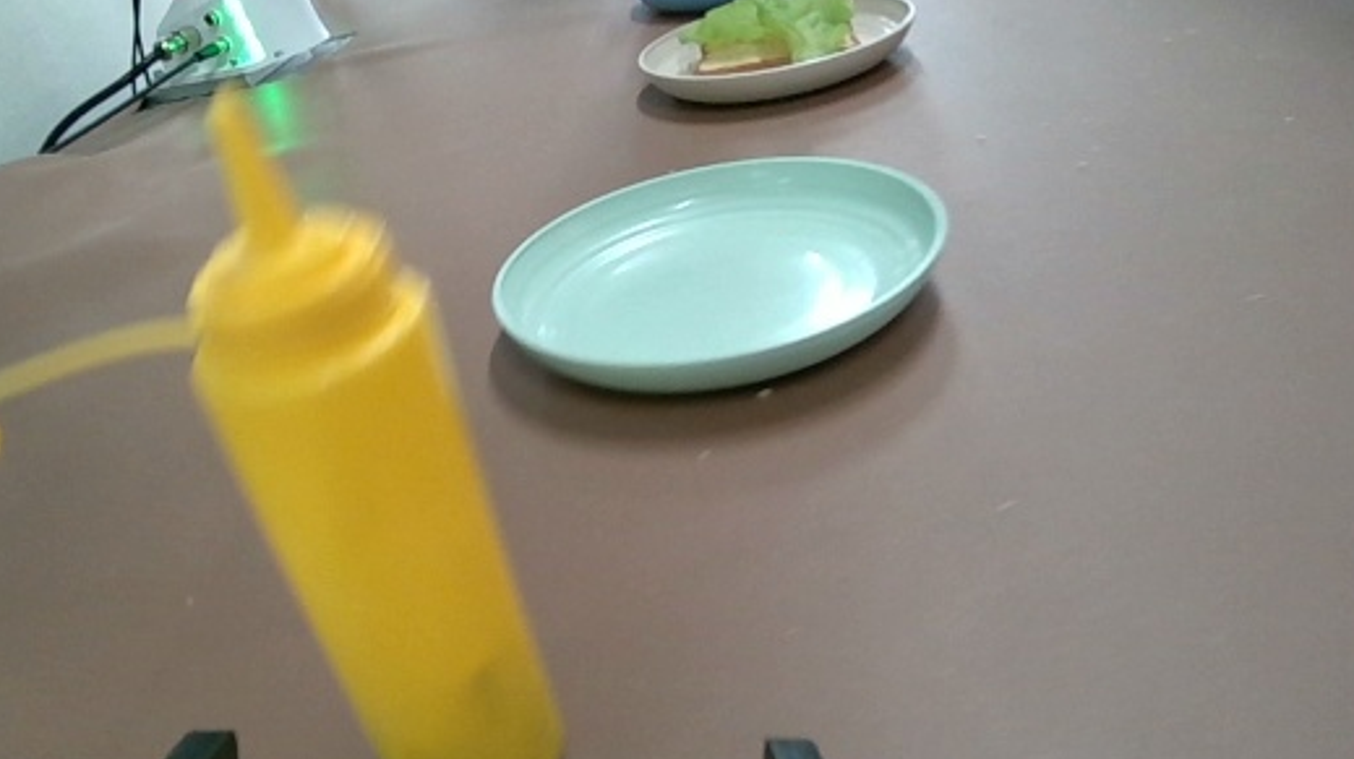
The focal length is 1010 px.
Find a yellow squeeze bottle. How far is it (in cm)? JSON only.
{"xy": [322, 382], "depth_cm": 17.0}
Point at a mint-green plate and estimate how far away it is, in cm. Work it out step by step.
Pixel: (734, 272)
Opposite edges: (498, 316), (942, 235)
Size in the image = sqrt((942 - 498)^2 + (316 - 235)^2) = 451 px
True size ≈ 18.9 cm
Depth = focal length * true size / size in the image = 1010 * 18.9 / 451 = 42.3 cm
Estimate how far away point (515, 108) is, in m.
0.808
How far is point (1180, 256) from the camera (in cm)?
39.8
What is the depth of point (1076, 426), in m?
0.326
